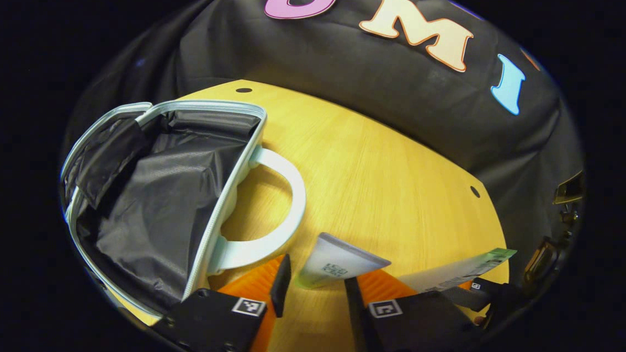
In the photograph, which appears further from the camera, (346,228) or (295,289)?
(346,228)

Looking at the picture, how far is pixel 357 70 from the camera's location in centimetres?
45.0

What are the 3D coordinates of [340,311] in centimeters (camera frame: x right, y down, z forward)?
(2.6, 15.5, 12.7)

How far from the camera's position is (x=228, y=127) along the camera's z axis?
253mm

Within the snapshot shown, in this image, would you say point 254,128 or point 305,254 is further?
point 254,128

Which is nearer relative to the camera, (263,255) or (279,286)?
(279,286)

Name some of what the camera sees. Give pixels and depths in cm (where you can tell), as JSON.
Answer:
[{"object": "open suitcase", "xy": [150, 205]}, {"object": "small green-capped tube", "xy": [337, 264], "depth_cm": 8.4}]

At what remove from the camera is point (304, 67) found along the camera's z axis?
501 millimetres

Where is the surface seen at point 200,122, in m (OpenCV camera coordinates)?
(-0.192, -0.106, 0.244)

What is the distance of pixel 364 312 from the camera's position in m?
0.059

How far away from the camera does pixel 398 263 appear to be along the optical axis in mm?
183

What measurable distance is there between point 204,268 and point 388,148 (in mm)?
455

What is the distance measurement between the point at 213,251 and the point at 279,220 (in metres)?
0.093

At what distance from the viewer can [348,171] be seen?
301 millimetres

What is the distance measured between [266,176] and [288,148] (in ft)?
0.289

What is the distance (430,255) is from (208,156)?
1.240 feet

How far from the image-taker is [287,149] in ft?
0.999

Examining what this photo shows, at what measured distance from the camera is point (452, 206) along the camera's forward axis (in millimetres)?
314
